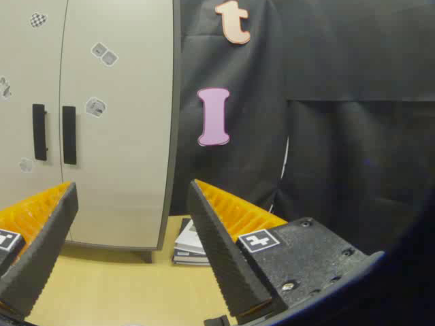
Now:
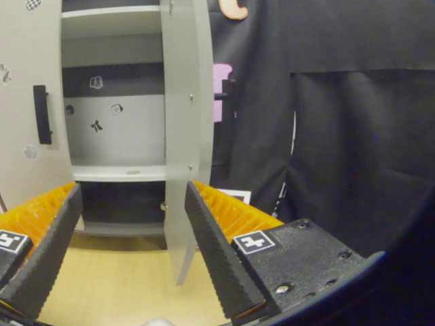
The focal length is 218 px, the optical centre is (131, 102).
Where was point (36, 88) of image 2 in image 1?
[35, 107]
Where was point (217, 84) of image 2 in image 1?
[213, 108]
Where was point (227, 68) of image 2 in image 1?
[224, 93]
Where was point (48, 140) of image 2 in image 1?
[43, 156]
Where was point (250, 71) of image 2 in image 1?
[247, 96]
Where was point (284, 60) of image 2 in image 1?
[282, 86]
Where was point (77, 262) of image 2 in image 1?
[64, 269]
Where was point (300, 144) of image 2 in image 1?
[291, 169]
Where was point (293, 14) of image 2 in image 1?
[295, 40]
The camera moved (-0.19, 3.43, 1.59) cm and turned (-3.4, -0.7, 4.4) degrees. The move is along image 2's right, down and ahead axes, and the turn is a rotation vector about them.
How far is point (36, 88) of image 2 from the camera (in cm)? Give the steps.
Same point in image 1: (35, 107)
Lens distortion: too large to triangulate
Depth by eye ≈ 43.5 cm
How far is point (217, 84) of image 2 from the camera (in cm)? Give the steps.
Same point in image 1: (213, 108)
Lens distortion: too large to triangulate
Depth by eye ≈ 98.1 cm
